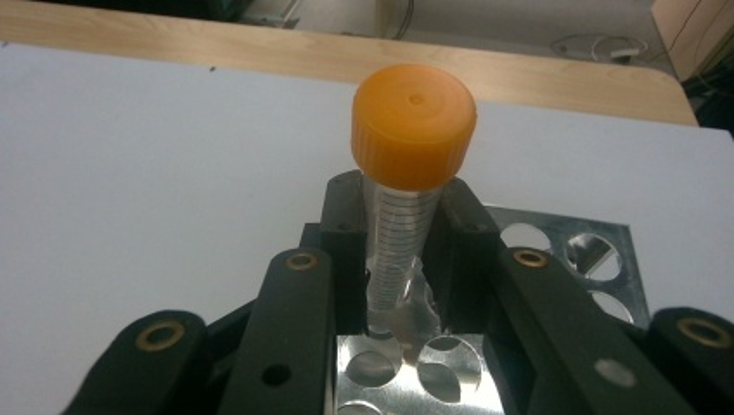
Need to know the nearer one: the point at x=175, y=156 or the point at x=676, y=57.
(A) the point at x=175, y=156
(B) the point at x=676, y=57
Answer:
A
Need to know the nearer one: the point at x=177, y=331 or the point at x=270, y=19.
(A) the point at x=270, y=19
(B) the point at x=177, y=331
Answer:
B
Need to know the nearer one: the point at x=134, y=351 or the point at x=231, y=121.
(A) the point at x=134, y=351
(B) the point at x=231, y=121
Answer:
A
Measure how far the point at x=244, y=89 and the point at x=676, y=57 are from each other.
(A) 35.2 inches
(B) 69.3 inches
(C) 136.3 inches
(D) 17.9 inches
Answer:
B
